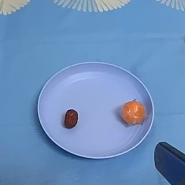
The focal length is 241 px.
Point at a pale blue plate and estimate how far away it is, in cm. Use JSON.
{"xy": [94, 80], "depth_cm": 46.6}
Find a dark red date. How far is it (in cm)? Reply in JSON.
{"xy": [70, 118], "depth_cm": 39.7}
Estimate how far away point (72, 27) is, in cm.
58.7
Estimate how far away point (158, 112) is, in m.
0.429
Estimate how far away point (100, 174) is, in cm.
35.5
